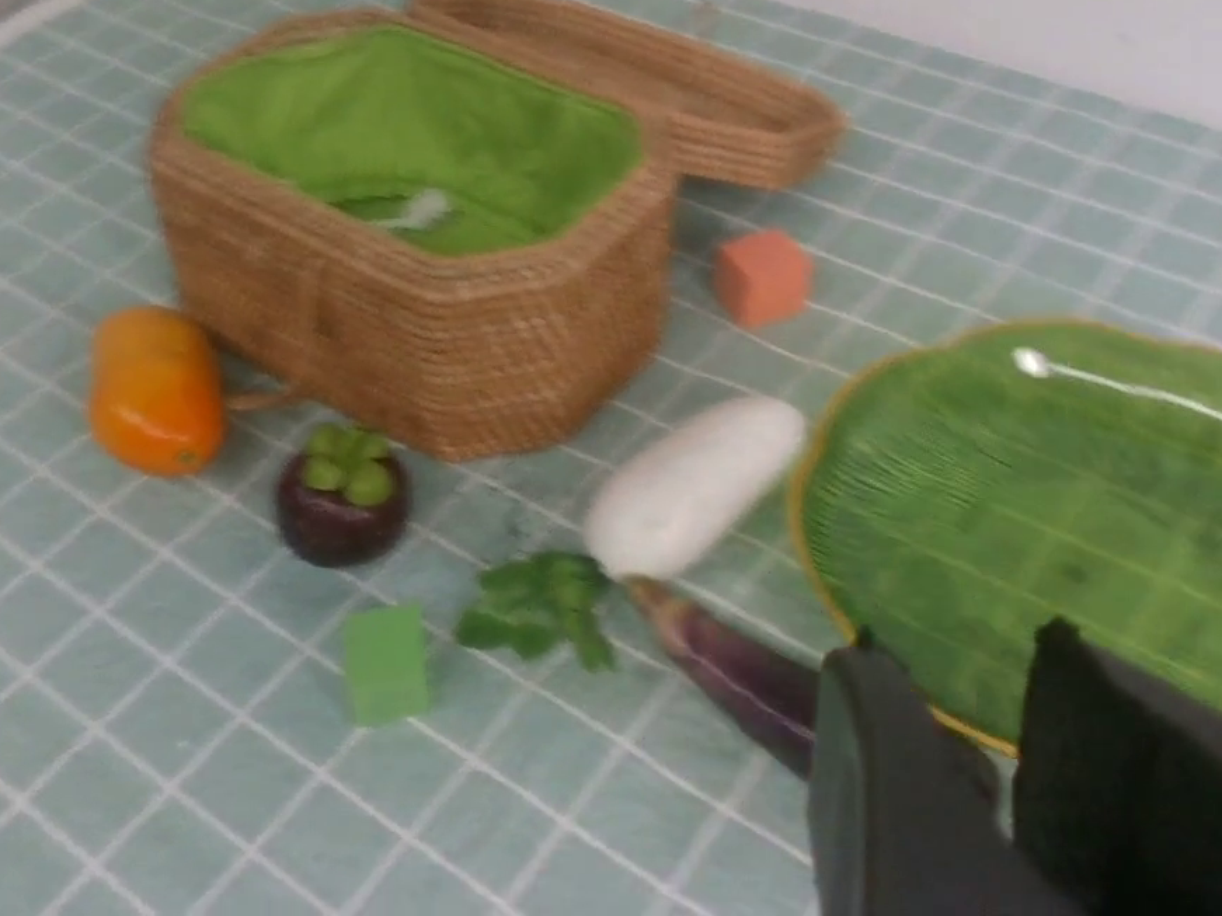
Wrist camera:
With the gripper opened to 20 mm, will the mangosteen at column 343, row 483 fit between the fingers? Reply YES or NO.
Answer:
NO
